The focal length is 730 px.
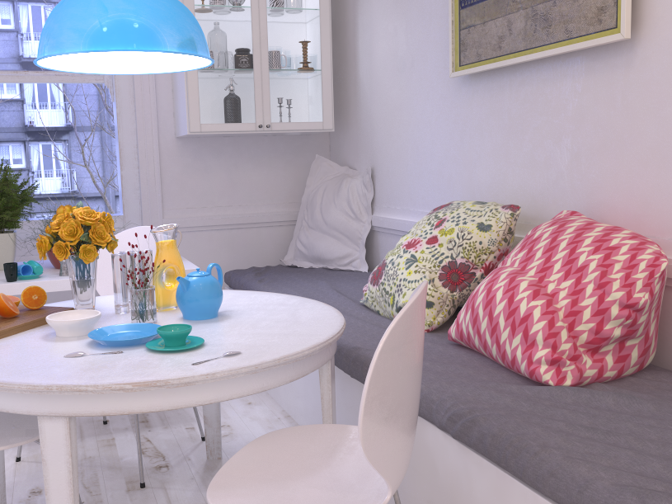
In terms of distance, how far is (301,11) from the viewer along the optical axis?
3.93 meters

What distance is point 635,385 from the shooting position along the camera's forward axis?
1915mm

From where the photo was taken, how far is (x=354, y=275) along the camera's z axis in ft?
12.4

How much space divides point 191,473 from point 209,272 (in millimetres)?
819

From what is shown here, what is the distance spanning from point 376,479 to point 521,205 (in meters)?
1.51

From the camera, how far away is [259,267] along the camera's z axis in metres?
4.16

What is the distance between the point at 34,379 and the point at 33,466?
1.28 m

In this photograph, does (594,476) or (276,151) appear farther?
(276,151)

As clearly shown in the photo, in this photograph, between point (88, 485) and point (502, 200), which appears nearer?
point (88, 485)

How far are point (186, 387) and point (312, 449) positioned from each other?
32cm

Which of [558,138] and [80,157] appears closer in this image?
[558,138]

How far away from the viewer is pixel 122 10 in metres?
2.10

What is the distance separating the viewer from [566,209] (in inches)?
98.8

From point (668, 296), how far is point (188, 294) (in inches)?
54.2

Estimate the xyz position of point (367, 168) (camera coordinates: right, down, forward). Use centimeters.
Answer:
(17, -45, 400)

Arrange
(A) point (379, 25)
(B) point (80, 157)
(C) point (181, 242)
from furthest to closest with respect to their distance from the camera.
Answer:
1. (B) point (80, 157)
2. (C) point (181, 242)
3. (A) point (379, 25)

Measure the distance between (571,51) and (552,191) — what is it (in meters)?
0.48

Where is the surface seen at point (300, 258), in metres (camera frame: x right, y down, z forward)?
(-0.20, 0.04, 4.18)

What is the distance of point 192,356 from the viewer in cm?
173

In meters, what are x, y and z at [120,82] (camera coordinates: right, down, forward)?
(-1.20, -0.95, 4.03)

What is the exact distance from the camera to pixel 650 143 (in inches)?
84.6

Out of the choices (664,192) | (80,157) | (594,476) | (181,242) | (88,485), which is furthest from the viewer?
(80,157)

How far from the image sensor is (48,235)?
2.16 m
